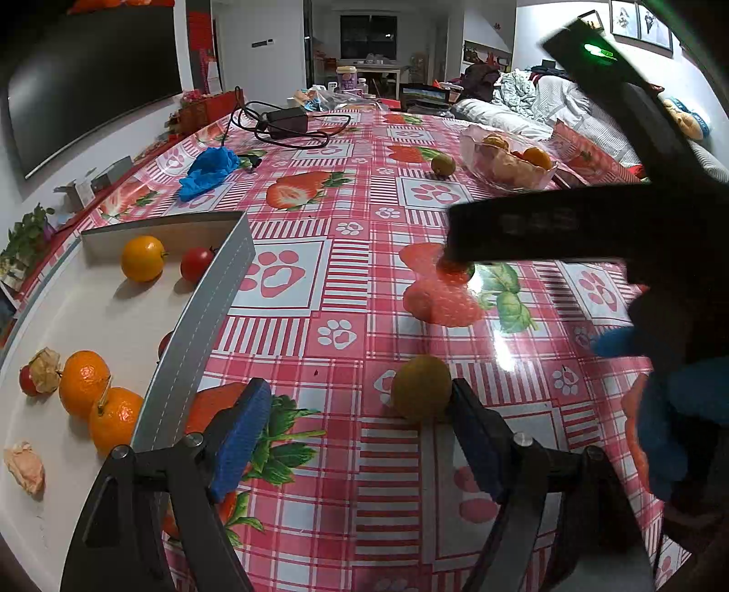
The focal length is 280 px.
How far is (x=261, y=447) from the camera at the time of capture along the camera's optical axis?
103 mm

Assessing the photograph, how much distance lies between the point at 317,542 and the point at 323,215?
0.708 feet

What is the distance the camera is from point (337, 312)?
0.151 metres

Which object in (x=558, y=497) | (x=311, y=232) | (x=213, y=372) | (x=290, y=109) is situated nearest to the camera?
(x=558, y=497)

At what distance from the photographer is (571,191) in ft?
0.199

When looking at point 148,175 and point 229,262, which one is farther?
point 148,175

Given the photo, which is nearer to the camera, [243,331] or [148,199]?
[243,331]

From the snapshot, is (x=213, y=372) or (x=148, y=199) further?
(x=148, y=199)

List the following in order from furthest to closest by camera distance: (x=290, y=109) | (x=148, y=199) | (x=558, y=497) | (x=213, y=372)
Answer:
(x=290, y=109)
(x=148, y=199)
(x=213, y=372)
(x=558, y=497)

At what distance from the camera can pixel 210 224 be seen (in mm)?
164

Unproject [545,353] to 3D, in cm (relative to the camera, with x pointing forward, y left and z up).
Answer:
(13.2, -10.6, -2.4)

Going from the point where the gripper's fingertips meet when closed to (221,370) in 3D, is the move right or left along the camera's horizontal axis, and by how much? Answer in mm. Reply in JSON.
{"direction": "left", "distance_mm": 68}

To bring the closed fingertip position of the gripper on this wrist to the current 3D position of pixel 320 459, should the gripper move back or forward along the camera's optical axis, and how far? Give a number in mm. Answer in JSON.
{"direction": "back", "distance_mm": 29}

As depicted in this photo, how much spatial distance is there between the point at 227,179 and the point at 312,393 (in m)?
0.292

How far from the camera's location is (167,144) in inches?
61.66

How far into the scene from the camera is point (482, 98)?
6.041 ft

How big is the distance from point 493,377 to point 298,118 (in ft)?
1.529

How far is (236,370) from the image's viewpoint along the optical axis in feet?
0.418

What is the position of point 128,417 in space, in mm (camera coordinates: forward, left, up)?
(80, 94, -44)

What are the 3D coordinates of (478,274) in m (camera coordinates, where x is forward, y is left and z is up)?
(0.172, -0.080, 0.024)

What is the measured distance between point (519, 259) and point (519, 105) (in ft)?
8.892

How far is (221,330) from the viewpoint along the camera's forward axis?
0.470ft

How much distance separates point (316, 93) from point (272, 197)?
0.829 m

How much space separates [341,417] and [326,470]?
0.080 feet

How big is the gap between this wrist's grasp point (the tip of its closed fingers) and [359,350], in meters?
0.016

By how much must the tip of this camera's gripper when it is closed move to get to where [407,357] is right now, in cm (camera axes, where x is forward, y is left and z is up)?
(0.2, -2.4, 1.2)

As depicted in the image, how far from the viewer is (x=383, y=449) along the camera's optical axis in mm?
104
